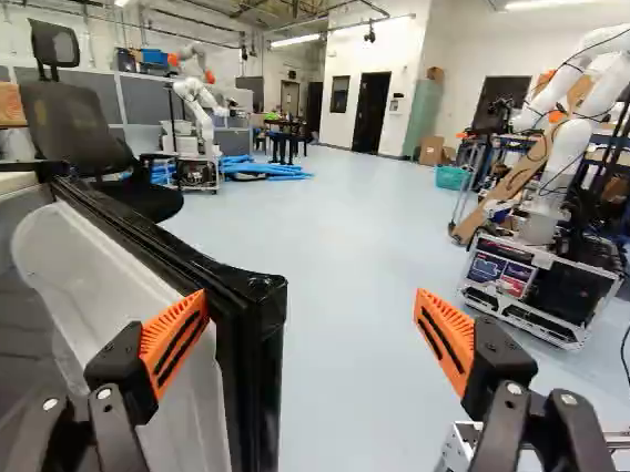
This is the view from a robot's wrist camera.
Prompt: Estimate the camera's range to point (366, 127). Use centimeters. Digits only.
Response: 763.3

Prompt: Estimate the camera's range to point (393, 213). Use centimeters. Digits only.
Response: 295.4

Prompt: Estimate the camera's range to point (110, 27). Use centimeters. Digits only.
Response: 605.3

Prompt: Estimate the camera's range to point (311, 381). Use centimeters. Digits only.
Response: 99.9

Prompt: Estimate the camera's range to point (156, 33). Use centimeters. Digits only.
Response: 665.6

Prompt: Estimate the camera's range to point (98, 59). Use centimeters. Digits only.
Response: 609.9

